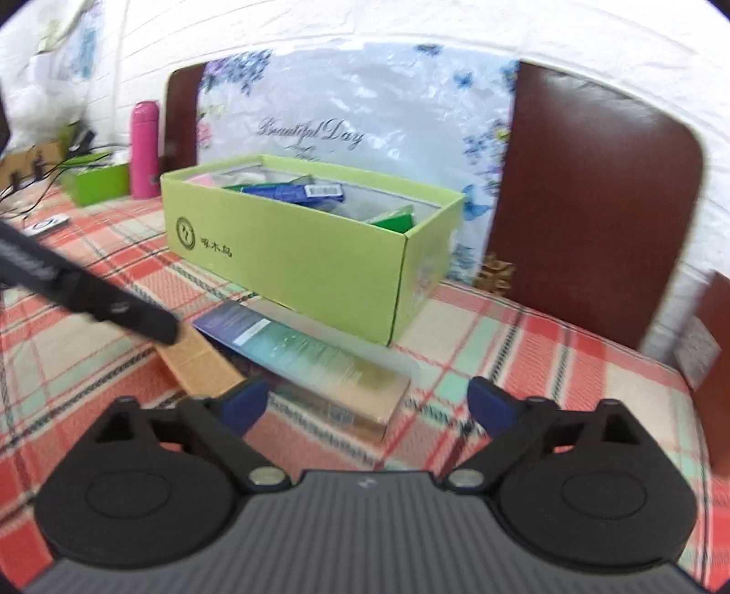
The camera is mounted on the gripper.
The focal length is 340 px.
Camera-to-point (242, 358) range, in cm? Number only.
19.2

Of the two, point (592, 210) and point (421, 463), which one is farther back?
point (592, 210)

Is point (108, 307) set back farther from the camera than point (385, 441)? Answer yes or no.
No.

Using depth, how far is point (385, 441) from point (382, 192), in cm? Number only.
25.9

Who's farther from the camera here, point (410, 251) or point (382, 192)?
point (382, 192)

